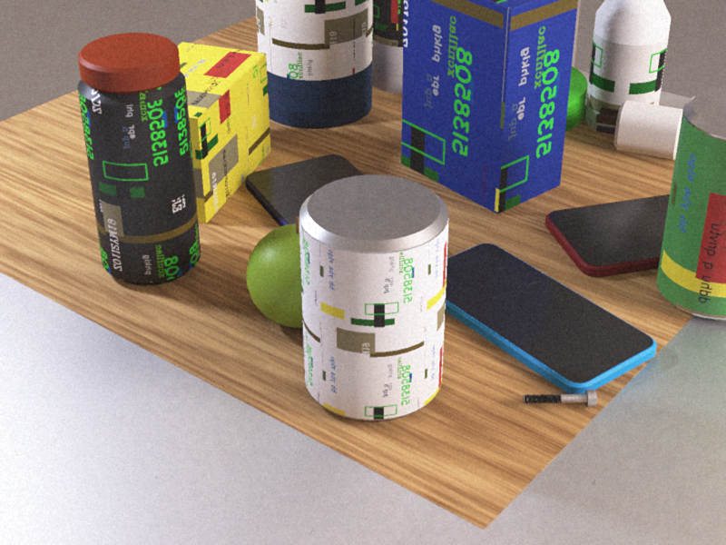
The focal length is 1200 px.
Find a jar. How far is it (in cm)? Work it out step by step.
Position in the image: (140, 157)
Endpoints: (126, 33), (153, 284)
Apparent size = sqrt((153 - 126)^2 + (284 - 33)^2) = 252 px
Real size ≈ 14.9 cm
Distance = focal length * real size / apparent size = 1200 * 14.9 / 252 = 71.0 cm
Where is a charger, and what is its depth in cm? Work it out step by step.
Position in the image: (642, 128)
Endpoints: (633, 151), (641, 103)
Apparent size = sqrt((641 - 633)^2 + (151 - 103)^2) = 49 px
Real size ≈ 3.5 cm
Distance = focal length * real size / apparent size = 1200 * 3.5 / 49 = 85.7 cm
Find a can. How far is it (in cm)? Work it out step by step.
Position in the image: (373, 295)
Endpoints: (373, 174), (373, 421)
Apparent size = 421 - 174 = 247 px
Real size ≈ 12.6 cm
Distance = focal length * real size / apparent size = 1200 * 12.6 / 247 = 61.2 cm
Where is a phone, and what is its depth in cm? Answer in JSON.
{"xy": [541, 321], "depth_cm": 68.9}
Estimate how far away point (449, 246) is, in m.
0.774
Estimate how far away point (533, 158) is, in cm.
80.8
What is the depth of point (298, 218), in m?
0.672
